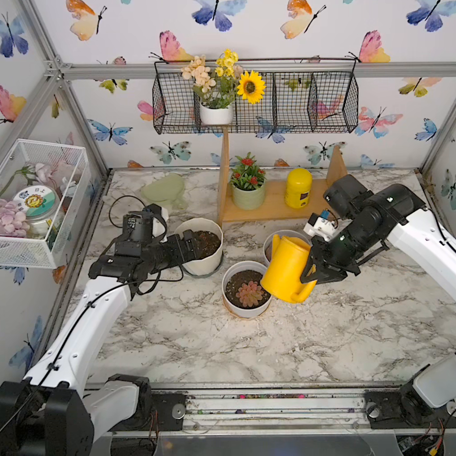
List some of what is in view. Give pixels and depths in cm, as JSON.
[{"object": "white pot artificial flowers", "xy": [216, 92], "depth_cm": 95.7}, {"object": "white faceted plant pot", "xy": [207, 235], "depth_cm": 96.1}, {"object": "yellow plastic bottle", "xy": [299, 181], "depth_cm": 96.0}, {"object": "round green labelled tin", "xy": [36, 201], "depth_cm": 66.6}, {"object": "aluminium base rail", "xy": [210, 408], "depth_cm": 76.7}, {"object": "green pot red flowers", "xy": [247, 179], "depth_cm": 93.8}]
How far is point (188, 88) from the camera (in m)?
0.88
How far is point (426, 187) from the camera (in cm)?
122.4
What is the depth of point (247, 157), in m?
0.94
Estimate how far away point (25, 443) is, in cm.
40.6
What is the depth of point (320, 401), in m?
0.78
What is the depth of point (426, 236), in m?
0.49
